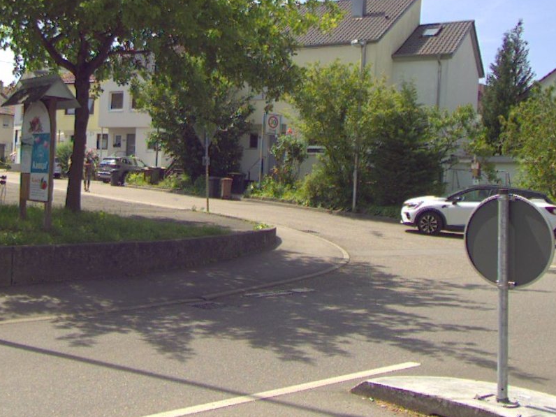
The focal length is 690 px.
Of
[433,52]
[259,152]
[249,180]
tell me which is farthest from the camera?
[259,152]

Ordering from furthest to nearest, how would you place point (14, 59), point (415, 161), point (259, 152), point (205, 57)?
point (259, 152) > point (415, 161) > point (14, 59) > point (205, 57)

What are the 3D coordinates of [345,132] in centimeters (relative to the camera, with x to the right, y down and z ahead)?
(247, -281, 2727)

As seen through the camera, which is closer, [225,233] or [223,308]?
[223,308]

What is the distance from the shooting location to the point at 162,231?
11.5 m

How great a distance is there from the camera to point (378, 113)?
25627 mm

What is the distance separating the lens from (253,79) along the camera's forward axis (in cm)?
1327

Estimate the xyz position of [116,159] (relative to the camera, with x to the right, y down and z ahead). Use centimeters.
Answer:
(-986, -288, 4123)

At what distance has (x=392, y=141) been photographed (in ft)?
83.7

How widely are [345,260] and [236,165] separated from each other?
77.8ft

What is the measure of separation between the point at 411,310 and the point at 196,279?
3061mm

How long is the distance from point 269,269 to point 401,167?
47.9ft

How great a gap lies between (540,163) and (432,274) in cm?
1721

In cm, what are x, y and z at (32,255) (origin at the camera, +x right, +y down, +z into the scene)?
(-333, 63, 899)

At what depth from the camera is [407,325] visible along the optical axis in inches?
314

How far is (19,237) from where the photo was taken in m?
9.19

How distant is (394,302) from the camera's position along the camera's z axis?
376 inches

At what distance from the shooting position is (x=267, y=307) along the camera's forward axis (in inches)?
346

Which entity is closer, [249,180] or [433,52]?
[249,180]

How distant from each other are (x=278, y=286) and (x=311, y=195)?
17694mm

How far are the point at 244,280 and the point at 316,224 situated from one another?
9.70 m

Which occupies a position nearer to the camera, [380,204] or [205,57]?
[205,57]

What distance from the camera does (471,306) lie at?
31.2 ft
